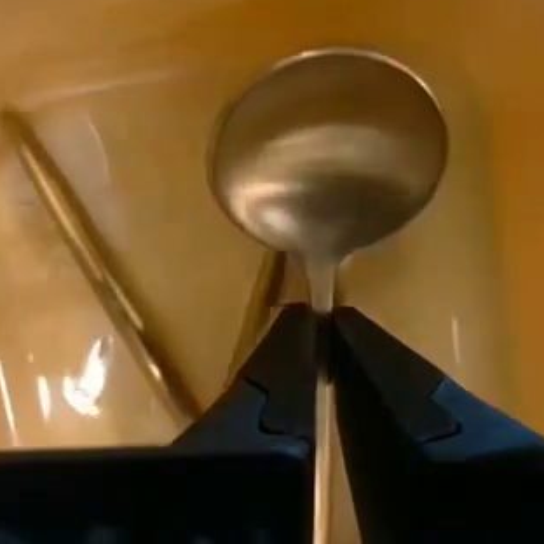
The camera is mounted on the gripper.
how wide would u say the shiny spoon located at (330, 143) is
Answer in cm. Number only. 4.4
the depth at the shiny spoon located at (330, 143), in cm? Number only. 10.7
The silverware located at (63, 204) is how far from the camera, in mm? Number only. 125
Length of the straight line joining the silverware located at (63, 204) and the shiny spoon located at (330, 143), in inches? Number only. 2.4
